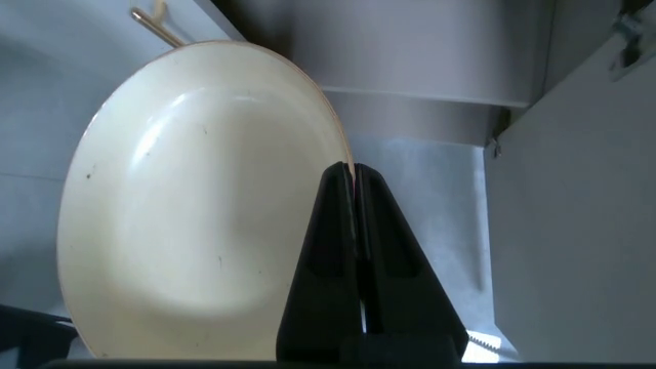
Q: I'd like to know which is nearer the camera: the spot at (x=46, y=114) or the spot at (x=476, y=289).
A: The spot at (x=46, y=114) is nearer.
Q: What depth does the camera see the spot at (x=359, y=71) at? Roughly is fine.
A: I'd estimate 0.54m.
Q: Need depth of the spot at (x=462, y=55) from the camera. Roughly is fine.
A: Close to 0.50m.
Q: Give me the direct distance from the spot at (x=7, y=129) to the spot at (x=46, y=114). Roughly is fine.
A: About 0.06m apart.
